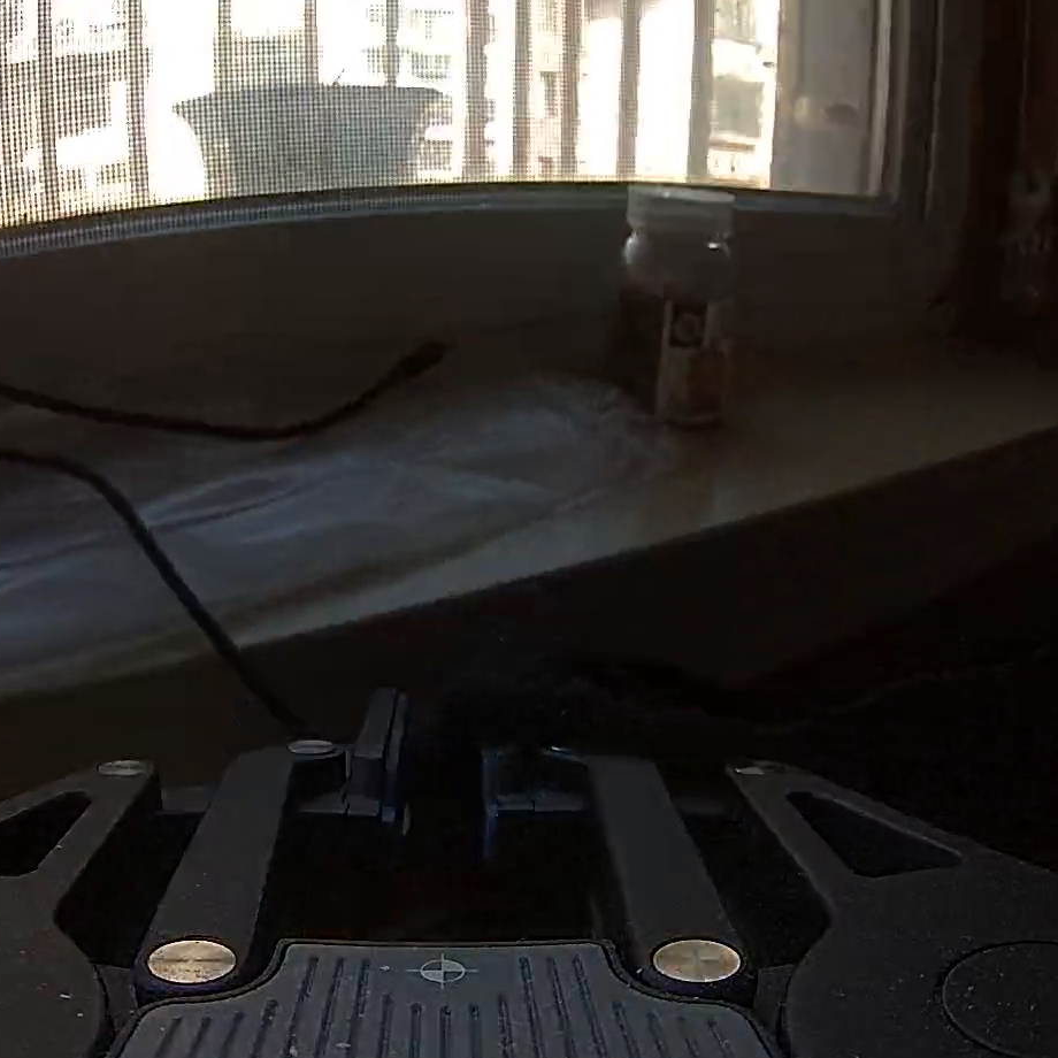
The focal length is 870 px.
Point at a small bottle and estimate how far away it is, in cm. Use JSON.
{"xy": [676, 255], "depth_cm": 29.5}
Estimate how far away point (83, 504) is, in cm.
22.0
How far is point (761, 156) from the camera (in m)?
0.412
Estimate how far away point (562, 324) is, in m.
0.350
